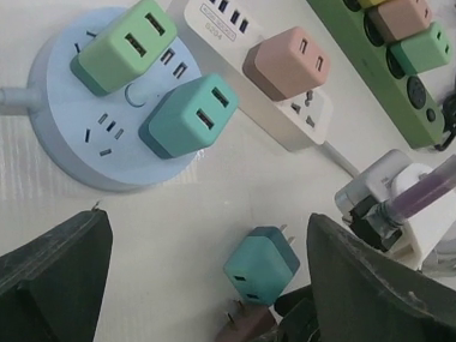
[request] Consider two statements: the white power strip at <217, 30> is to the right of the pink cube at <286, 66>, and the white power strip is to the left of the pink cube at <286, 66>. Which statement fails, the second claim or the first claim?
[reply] the first claim
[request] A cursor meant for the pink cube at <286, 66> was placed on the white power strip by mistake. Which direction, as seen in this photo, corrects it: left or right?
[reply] right
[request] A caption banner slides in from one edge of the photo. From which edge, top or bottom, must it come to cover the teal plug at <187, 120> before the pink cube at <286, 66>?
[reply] bottom
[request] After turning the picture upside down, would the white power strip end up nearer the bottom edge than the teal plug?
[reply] yes
